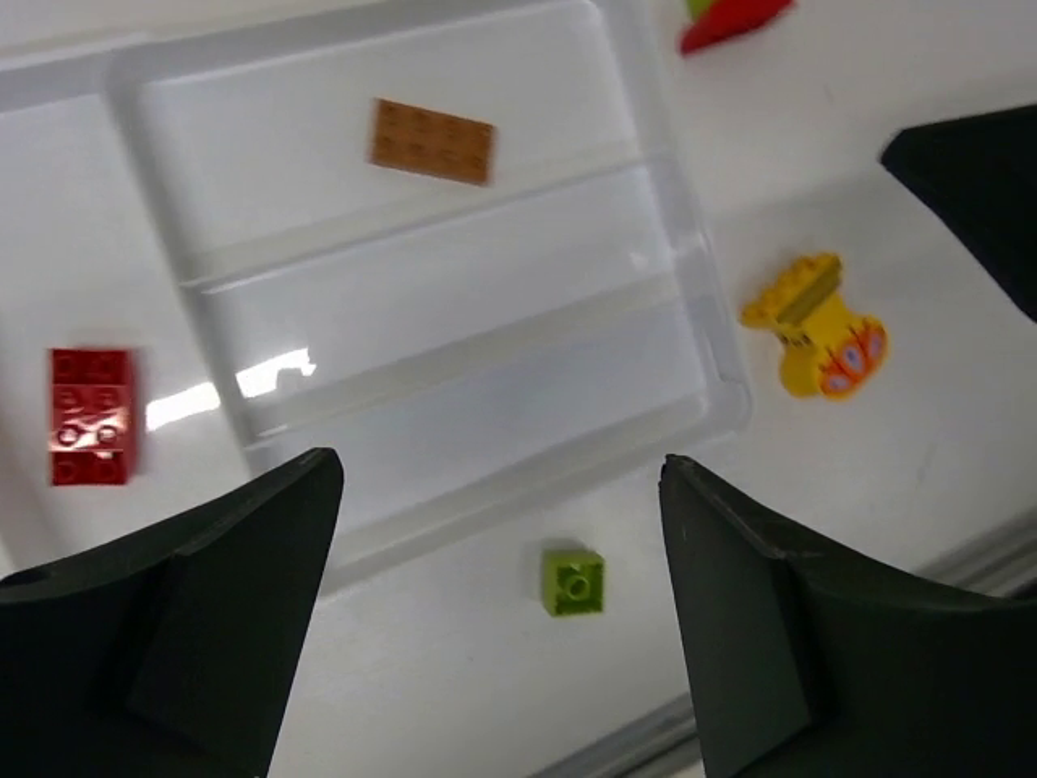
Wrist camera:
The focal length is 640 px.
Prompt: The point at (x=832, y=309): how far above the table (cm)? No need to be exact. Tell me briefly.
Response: Its height is 3 cm.

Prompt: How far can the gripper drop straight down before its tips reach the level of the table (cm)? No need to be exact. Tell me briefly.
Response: The tips are 21 cm up.

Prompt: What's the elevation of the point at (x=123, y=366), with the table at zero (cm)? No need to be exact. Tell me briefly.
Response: Its height is 2 cm.

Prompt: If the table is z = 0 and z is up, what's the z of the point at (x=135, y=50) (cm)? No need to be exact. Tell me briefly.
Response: It's 3 cm up.

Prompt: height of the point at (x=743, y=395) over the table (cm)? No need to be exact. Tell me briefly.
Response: Its height is 3 cm.

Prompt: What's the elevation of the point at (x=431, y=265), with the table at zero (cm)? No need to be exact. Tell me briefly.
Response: Its height is 0 cm.

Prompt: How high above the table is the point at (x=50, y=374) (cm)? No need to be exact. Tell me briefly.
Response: Its height is 2 cm.

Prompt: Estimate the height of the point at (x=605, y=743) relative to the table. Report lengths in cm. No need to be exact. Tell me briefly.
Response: Its height is 0 cm.

